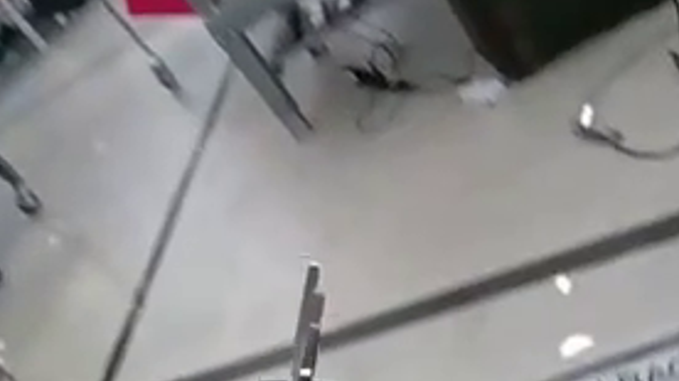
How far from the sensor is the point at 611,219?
1766 millimetres

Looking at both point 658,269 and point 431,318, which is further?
point 431,318

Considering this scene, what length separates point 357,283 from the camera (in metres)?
2.08

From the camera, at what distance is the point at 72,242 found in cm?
340.2

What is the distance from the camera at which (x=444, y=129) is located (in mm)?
2385

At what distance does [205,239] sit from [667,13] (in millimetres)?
1521

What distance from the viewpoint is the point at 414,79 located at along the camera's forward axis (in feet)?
8.83

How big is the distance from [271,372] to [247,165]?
1130 millimetres

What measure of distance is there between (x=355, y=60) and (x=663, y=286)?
5.414 feet

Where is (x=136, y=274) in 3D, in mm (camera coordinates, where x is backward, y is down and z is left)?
(-2843, 305, 747)

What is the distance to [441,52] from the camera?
2707 millimetres

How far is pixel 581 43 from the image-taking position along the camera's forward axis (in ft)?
7.49

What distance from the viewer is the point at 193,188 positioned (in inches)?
121.85

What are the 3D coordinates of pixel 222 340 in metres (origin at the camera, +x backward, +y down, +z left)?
(-2.228, 0.428, 0.336)

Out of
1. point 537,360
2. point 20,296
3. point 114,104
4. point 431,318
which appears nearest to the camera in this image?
point 537,360

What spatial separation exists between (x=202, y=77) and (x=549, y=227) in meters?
2.45

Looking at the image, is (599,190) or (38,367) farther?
(38,367)
